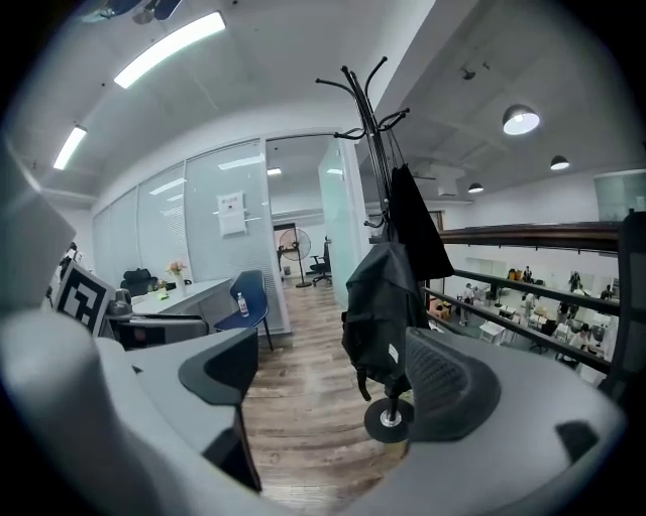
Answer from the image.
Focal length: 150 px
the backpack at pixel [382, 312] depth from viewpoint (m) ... 0.37
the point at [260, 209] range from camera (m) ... 1.52
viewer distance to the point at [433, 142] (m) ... 2.67
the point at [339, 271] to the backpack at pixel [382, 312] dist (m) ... 1.83
